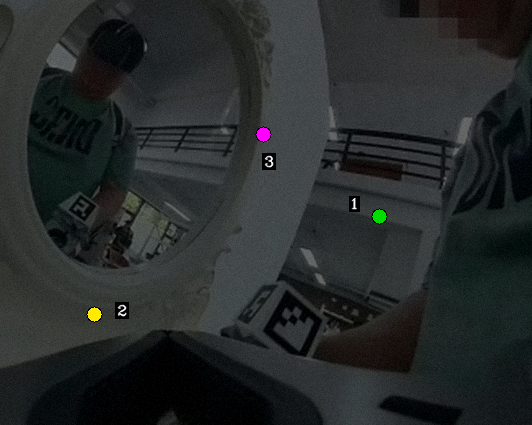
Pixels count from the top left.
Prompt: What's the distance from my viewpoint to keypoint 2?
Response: 1.0 ft

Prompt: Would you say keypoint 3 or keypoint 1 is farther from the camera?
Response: keypoint 1

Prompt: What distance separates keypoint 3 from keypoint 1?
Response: 8.5 ft

